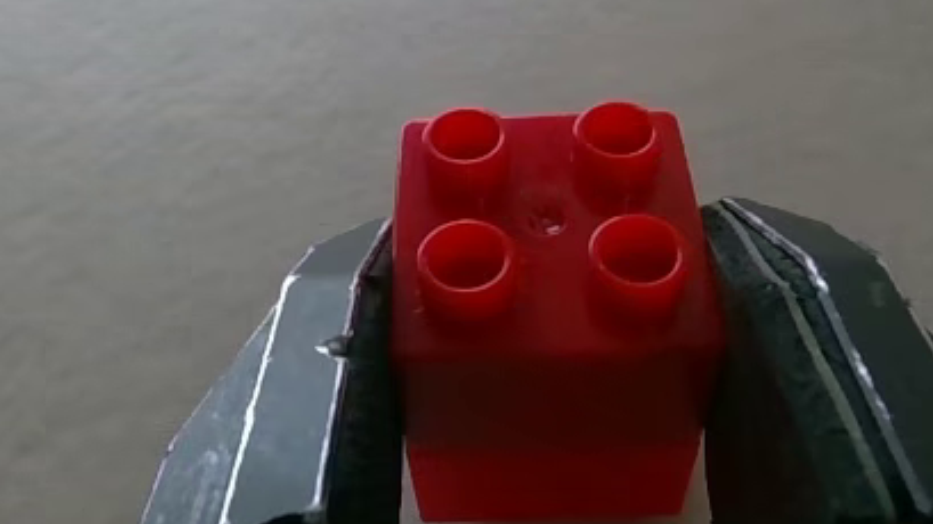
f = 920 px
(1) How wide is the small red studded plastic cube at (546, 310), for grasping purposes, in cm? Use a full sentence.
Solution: A grasp on the small red studded plastic cube at (546, 310) requires a jaw opening of about 2.9 cm.
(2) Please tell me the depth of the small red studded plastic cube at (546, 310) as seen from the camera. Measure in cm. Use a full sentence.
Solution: Along the camera's viewing axis, the small red studded plastic cube at (546, 310) is 8.0 cm out.
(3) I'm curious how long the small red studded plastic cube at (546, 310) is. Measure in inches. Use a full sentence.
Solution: From one end to the other, the small red studded plastic cube at (546, 310) is roughly 1.7 in.
